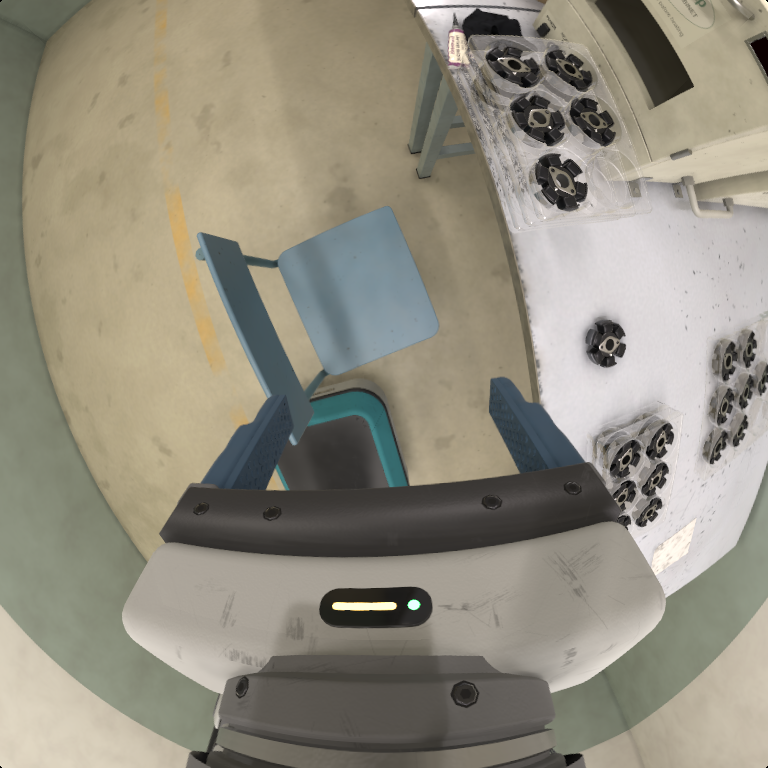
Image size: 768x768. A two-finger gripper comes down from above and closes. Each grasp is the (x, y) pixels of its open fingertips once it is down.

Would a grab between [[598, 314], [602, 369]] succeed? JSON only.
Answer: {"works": true}

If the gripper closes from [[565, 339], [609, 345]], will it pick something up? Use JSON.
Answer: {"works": false, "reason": "finger_hits_object"}

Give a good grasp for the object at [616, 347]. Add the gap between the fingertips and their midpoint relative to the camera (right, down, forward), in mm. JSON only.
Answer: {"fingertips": [[595, 371], [609, 313]], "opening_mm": 88, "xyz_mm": [320, -60, 401]}

